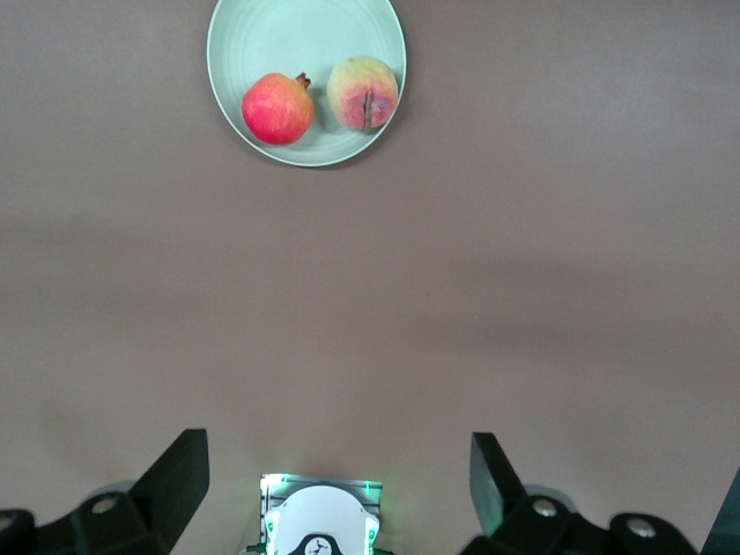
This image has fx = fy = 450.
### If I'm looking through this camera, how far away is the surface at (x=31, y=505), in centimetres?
Its depth is about 72.9cm.

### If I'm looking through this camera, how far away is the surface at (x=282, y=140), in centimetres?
Its depth is about 51.1cm.

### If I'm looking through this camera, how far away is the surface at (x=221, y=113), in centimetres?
Its depth is about 54.9cm.

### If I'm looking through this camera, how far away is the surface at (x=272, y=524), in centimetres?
Its depth is about 71.8cm.

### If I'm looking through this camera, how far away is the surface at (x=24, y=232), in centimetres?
Its depth is about 59.1cm.

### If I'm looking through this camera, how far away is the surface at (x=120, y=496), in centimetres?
Its depth is about 11.0cm.

